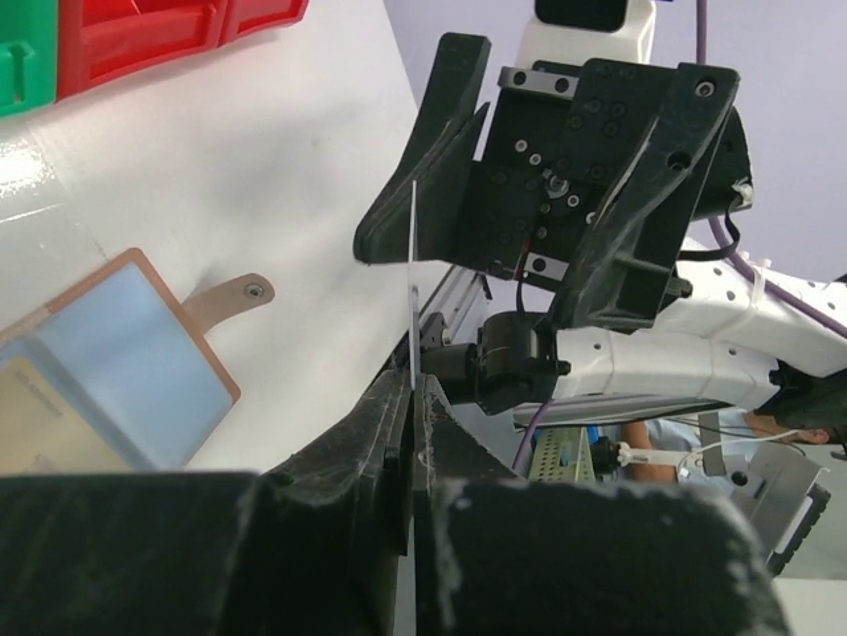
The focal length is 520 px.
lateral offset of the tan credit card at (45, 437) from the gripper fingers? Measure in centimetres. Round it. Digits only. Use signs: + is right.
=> -15
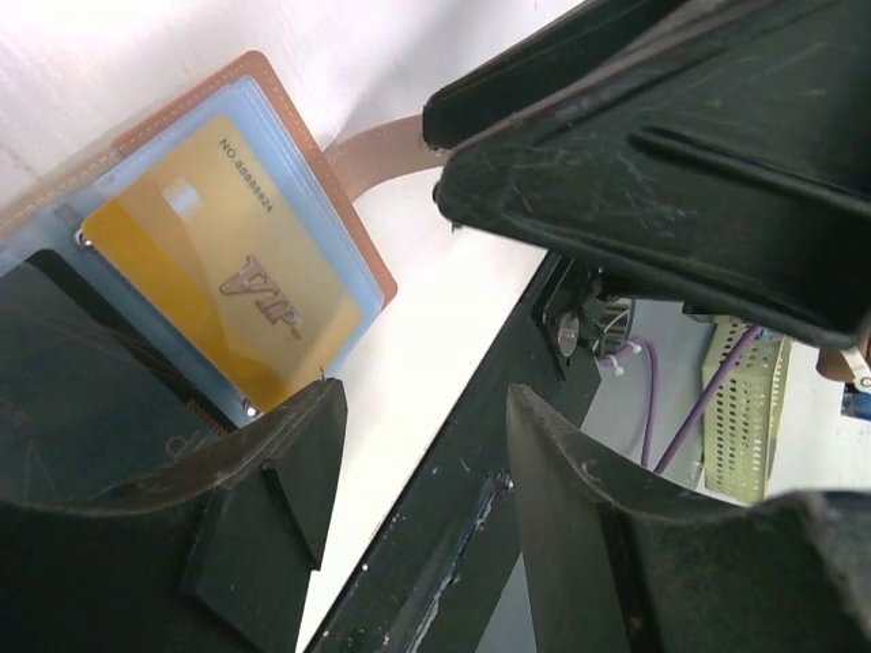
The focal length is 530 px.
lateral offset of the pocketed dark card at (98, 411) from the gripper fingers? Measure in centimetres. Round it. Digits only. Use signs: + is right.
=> -9
